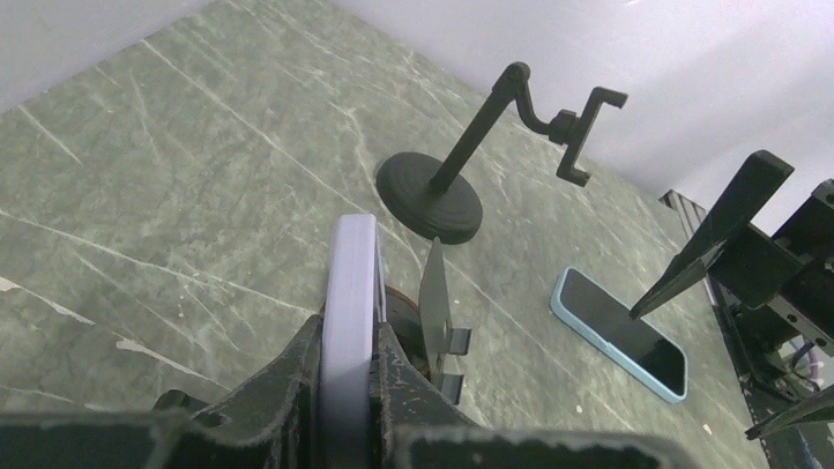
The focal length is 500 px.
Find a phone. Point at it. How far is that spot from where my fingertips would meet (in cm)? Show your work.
Where the fingertips would meet: at (352, 331), depth ≈ 14.9 cm
Phone: at (589, 310), depth ≈ 47.6 cm
Forward = object depth - fingertip depth = 47.6 - 14.9 = 32.7 cm
Right of the fingertips ≈ 21.3 cm
Down from the fingertips ≈ 1.9 cm
Total distance = sqrt(forward^2 + right^2 + down^2) = sqrt(32.7^2 + 21.3^2 + 1.9^2) = 39.1 cm
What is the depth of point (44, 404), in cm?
24.1
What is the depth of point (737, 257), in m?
0.333
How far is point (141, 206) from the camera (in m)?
0.340
